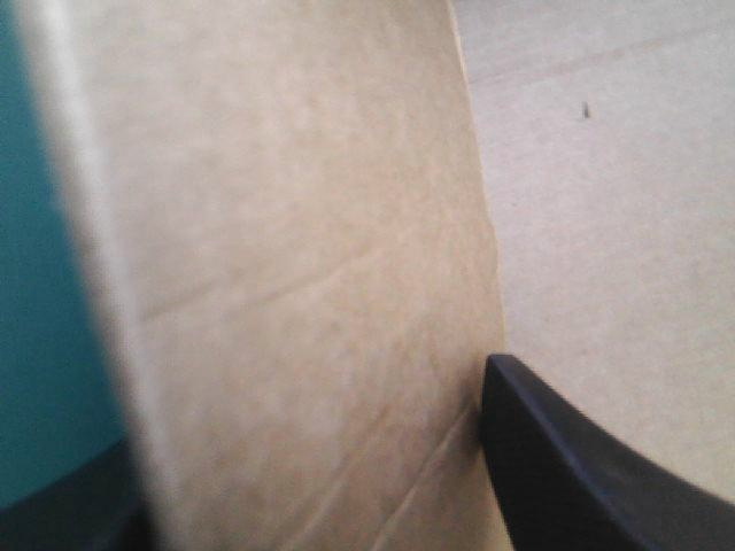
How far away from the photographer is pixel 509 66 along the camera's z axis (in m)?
0.166

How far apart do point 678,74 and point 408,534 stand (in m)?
0.150

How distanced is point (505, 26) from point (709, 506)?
0.446 feet

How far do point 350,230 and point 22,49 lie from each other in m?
0.138

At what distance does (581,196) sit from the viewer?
170 millimetres

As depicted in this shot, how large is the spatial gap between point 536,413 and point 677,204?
0.110 metres

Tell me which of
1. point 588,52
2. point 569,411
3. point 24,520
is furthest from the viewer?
point 588,52

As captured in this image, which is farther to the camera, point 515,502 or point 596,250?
point 596,250

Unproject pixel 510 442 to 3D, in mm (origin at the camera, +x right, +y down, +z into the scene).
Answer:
(26, 35, 101)

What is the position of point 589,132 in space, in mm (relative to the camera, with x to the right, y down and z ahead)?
(67, -34, 169)

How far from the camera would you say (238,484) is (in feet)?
0.195

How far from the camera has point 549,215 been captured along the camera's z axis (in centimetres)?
17.0

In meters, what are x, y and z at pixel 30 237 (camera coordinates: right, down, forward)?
(-0.098, -0.003, 0.169)

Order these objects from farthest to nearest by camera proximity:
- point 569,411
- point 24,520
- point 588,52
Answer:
point 588,52, point 569,411, point 24,520

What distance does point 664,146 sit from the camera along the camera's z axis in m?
0.169

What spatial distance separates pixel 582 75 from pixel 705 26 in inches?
1.48

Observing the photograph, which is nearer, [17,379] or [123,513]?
[123,513]

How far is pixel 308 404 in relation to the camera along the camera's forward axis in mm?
71

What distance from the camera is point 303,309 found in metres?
0.072

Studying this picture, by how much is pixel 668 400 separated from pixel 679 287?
0.114 feet

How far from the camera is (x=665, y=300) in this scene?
17.2cm

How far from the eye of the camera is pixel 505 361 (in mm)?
112

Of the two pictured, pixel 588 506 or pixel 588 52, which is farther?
pixel 588 52
